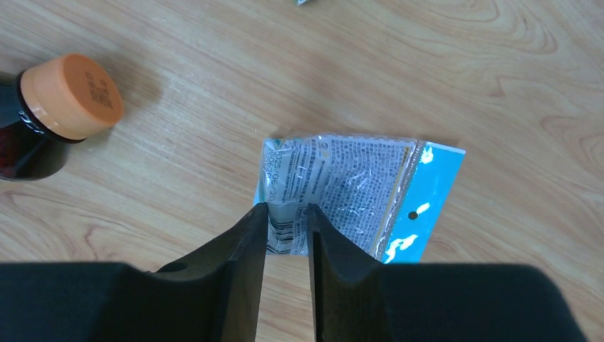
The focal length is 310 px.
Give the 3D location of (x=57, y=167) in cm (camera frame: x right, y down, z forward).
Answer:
(-9.9, -0.1, 12.4)

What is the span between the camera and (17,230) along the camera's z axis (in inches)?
6.37

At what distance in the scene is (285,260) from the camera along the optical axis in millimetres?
173

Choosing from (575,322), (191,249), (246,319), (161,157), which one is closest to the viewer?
(575,322)

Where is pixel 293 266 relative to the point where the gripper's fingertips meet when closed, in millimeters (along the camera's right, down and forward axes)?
(2, 36, 26)

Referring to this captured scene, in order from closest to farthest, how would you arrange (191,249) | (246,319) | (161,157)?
(246,319) → (161,157) → (191,249)

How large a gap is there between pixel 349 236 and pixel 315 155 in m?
0.048

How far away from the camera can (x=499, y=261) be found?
0.582 ft

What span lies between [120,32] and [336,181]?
114 mm

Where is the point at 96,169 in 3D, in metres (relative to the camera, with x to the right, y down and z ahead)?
(-0.100, 0.000, 0.150)

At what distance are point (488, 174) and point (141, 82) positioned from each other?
17.3 cm

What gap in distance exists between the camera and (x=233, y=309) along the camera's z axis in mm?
74

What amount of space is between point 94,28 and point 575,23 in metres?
0.203

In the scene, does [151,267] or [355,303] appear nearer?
[355,303]

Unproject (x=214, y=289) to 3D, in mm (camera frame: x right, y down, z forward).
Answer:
(-16, 23, 59)

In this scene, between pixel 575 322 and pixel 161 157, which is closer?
pixel 575 322

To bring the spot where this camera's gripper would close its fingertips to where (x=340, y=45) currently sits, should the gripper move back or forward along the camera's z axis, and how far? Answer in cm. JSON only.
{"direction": "back", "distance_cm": 1.8}

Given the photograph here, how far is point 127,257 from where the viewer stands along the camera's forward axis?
6.69 inches

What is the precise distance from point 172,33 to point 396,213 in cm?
13.4

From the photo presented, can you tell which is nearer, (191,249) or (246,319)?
(246,319)

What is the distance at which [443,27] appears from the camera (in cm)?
12.9

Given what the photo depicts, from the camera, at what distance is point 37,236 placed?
0.537ft

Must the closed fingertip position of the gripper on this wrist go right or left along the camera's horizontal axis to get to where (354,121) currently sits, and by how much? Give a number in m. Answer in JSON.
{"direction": "right", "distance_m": 0.032}

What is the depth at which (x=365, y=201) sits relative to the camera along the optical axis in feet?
0.502

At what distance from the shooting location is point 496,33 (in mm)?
131

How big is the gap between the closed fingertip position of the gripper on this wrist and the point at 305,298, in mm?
69

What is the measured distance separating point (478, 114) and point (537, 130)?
3.2 cm
